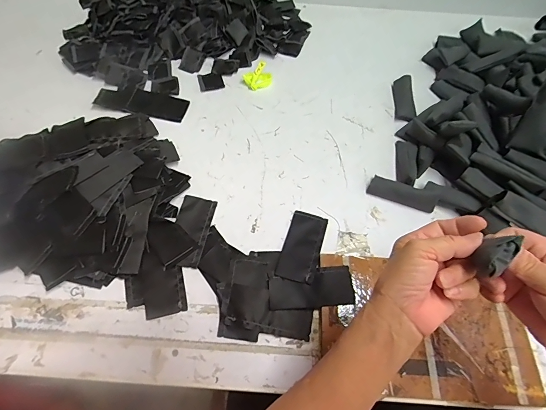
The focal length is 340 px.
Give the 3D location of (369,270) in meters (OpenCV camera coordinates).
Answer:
(0.137, 0.093, 0.480)

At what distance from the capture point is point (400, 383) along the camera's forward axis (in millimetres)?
414

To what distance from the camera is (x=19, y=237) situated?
0.480 m

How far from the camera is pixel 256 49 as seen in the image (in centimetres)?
73.5

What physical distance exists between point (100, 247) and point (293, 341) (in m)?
0.298

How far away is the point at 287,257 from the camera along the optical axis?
0.502 meters

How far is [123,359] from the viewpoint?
0.429 metres

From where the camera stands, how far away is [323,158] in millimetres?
609

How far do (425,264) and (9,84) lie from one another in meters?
0.813

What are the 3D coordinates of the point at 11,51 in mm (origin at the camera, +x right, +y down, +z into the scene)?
(-559, -329, 724)

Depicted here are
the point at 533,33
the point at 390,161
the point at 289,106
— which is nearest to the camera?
the point at 390,161

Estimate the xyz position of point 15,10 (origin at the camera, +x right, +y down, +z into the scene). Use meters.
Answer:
(-0.622, -0.471, 0.817)

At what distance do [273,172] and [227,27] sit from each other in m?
0.377

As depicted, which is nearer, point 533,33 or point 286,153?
point 286,153

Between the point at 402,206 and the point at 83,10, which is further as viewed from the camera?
the point at 83,10

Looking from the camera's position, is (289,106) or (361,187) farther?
(289,106)

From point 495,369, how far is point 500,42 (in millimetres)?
646

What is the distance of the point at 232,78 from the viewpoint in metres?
0.706

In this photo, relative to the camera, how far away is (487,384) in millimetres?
419

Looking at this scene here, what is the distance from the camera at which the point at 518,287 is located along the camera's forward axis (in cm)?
30.0

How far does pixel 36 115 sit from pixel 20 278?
1.063 feet

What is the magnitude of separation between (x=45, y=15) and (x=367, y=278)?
0.924m

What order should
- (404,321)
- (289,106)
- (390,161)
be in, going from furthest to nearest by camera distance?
(289,106) > (390,161) > (404,321)
